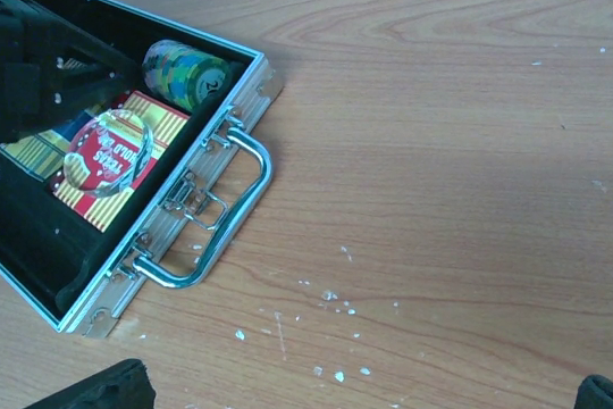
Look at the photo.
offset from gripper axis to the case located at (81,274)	left 164 millimeters; down 64 millimeters
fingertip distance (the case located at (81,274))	226 millimeters
